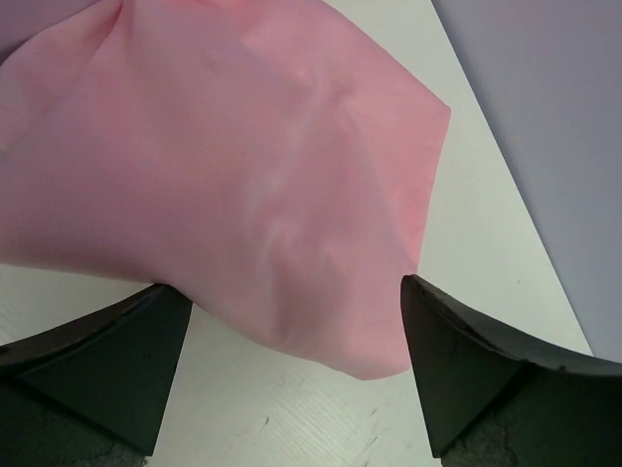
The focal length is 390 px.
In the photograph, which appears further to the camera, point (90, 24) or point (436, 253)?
point (436, 253)

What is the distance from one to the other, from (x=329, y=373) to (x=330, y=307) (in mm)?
66

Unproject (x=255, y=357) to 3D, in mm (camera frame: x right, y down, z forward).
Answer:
(-35, 78, 246)

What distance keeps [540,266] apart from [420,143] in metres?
0.213

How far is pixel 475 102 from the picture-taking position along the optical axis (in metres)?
0.343

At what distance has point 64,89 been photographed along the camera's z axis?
0.574 feet

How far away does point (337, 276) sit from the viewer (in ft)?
0.781

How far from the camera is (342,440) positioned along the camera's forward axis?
0.920ft

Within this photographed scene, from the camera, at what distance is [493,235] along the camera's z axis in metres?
0.360

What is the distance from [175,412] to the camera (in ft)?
0.728

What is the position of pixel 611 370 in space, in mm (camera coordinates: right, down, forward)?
(47, 21, 61)

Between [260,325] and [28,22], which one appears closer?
[28,22]

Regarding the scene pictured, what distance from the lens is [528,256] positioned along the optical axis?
1.277 ft

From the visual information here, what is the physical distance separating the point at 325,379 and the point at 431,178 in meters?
0.169

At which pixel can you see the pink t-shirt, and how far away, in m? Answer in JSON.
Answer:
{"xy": [224, 161], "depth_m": 0.200}

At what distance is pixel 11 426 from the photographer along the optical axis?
0.198 ft

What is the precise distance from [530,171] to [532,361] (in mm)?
339

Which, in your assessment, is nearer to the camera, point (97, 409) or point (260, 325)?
point (97, 409)
